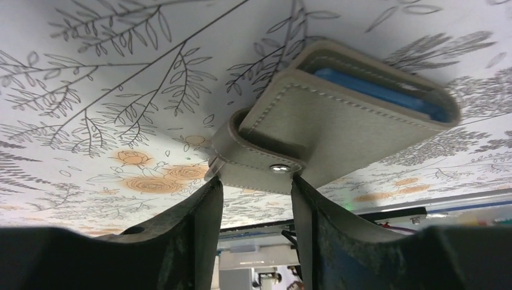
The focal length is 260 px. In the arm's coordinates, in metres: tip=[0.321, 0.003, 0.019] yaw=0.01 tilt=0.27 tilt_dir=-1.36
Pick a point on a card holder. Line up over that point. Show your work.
Card holder: pixel (317, 129)
Going straight down, the gripper lands at: (257, 180)
Gap right in the image ≈ 0.024 m
Gap up in the image ≈ 0.056 m
Image right, in the arm's axes = (cos(yaw), sin(yaw)) = (cos(0.01), sin(0.01)) = (1.000, 0.010)
Image up, in the arm's axes = (-sin(yaw), cos(yaw)) = (-0.010, 1.000)
Move = gap right · image right + gap up · image up = 0.024 · (1.000, 0.010) + 0.056 · (-0.010, 1.000) = (0.023, 0.056) m
Target = tip + move = (0.321, 0.003) + (0.023, 0.056) = (0.344, 0.059) m
Length of the move = √(0.023² + 0.056²) = 0.061 m
Lined up before the move (within 0.02 m)? 0.061 ≥ 0.02, so no
